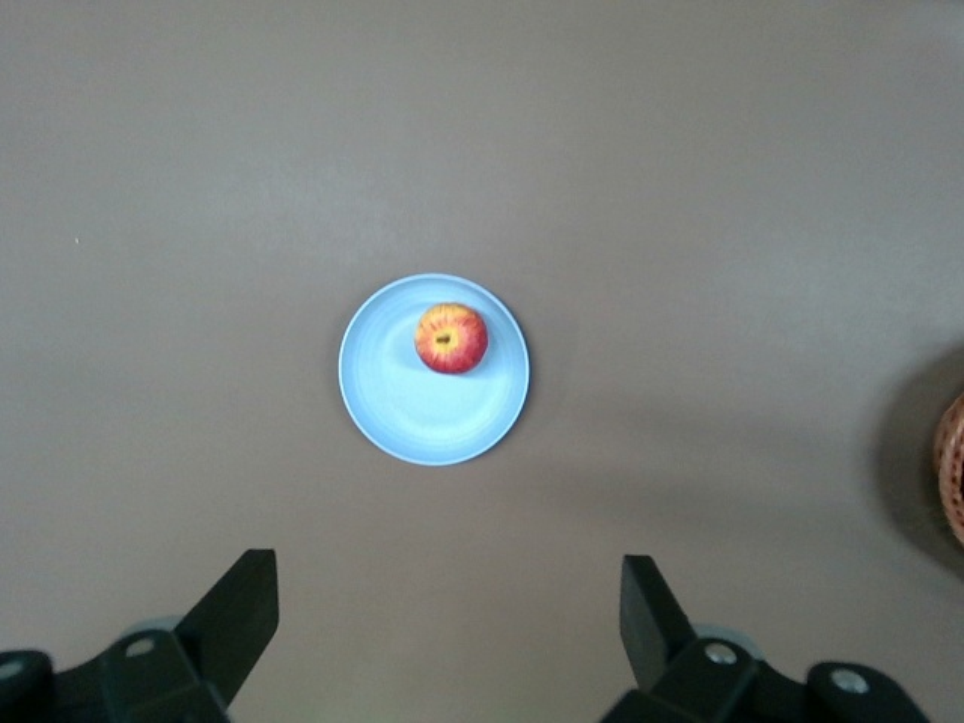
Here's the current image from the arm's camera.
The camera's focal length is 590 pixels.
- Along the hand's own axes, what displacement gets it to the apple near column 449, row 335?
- 2.6 cm to the left, 5.8 cm up, 40.8 cm forward
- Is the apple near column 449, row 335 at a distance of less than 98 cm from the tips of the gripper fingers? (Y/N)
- Y
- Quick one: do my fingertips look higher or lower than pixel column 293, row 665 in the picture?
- higher
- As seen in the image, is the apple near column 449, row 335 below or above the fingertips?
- above
